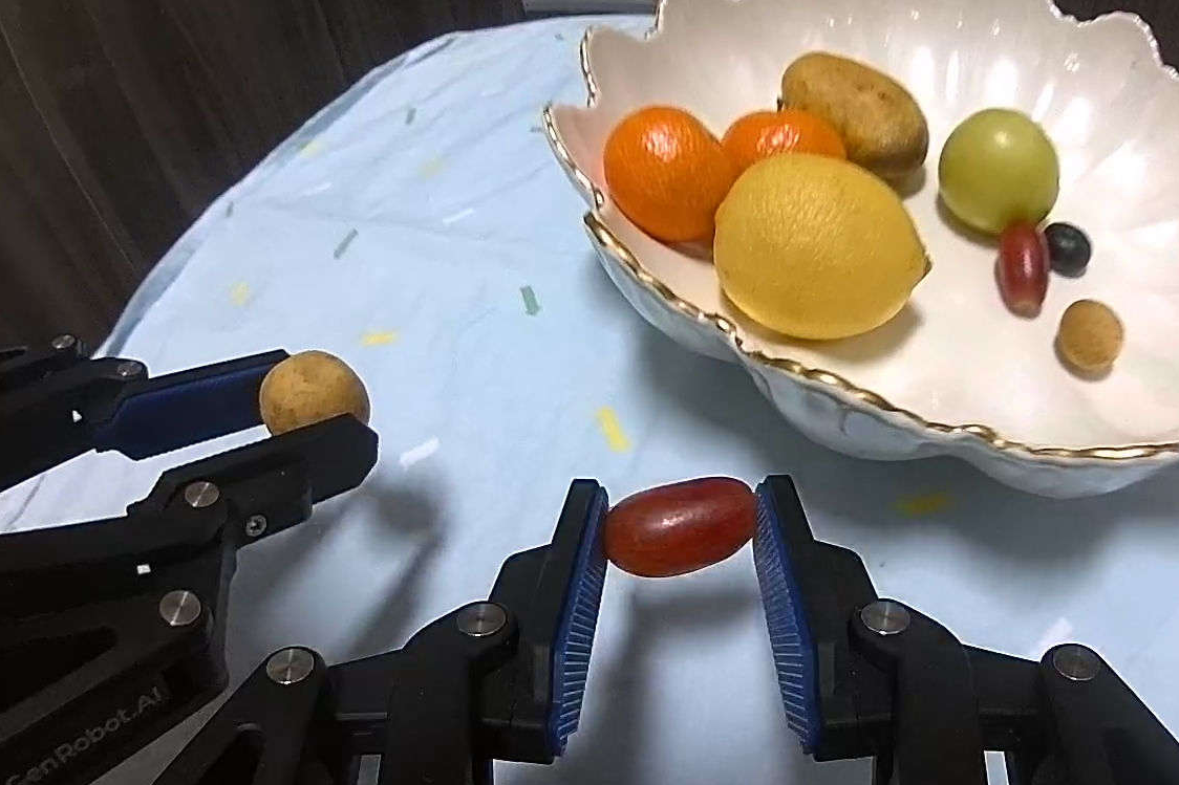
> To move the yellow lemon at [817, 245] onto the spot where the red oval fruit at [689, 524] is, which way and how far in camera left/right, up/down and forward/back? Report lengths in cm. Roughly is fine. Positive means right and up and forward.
[-3, -6, -5]
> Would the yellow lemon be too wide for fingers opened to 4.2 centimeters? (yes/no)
yes
